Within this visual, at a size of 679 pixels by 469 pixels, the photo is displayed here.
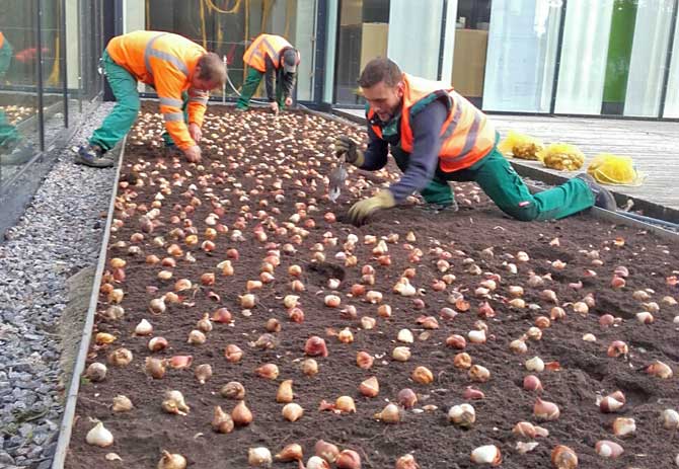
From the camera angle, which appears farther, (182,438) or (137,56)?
(137,56)

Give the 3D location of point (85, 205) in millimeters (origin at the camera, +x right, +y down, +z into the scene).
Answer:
(-1677, -194, 5062)

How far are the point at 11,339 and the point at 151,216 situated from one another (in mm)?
1545

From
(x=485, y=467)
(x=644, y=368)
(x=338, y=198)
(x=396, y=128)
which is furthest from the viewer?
(x=338, y=198)

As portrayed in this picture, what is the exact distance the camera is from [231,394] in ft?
7.22

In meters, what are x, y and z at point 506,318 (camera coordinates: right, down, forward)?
(0.64, 0.32, 2.93)

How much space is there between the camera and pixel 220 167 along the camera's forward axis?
238 inches

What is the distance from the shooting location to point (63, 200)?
5156mm

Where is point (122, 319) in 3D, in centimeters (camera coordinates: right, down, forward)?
(-79, 31, 277)

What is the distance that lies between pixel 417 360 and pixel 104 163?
426 centimetres

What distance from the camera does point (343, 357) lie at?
2521 mm

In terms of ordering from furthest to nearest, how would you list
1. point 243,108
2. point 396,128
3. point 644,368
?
point 243,108 → point 396,128 → point 644,368

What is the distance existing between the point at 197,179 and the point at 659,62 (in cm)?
1133

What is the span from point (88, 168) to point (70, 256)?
2.34 metres

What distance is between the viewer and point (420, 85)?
161 inches

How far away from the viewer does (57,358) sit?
8.96 feet

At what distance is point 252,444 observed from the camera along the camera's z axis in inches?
77.2

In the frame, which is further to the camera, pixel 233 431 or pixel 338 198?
pixel 338 198

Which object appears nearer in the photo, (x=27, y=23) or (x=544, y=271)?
(x=544, y=271)

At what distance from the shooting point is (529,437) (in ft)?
6.57

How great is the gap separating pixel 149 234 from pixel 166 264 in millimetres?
620

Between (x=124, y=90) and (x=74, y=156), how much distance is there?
928mm

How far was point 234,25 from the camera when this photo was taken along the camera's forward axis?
12164 millimetres
